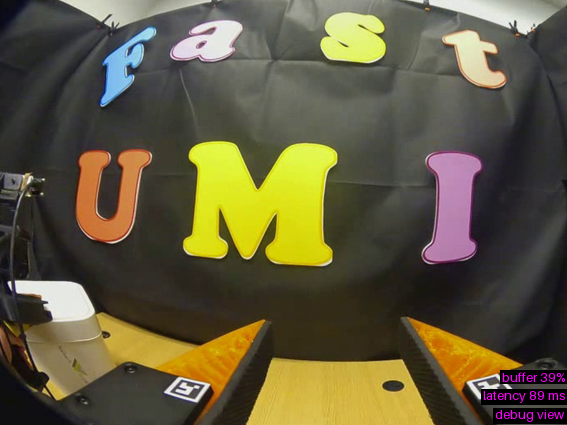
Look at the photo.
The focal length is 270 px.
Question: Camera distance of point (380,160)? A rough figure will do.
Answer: Around 0.58 meters

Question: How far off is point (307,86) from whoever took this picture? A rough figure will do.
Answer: Around 0.62 meters

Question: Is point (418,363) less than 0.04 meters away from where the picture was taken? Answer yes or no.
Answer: No

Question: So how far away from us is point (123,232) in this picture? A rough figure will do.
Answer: Around 0.67 meters

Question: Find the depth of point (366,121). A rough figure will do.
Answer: Around 0.59 meters

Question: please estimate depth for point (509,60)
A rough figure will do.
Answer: Around 0.52 meters

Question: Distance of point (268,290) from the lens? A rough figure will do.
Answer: Around 0.62 meters

